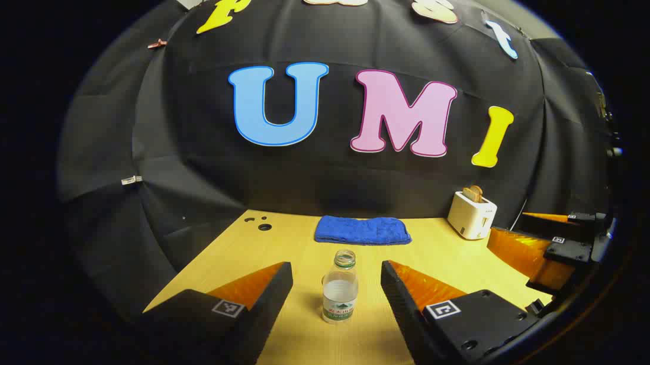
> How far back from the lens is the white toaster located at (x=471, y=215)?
21.3 in.
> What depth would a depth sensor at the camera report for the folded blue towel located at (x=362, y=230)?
25.3 in.
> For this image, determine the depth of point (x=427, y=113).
21.0 in.
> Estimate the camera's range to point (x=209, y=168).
25.8 in.
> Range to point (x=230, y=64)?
19.6 in.
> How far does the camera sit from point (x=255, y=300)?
3.4 in.
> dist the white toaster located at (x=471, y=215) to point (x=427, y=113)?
17.8 in.
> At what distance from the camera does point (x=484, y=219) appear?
20.3 in.
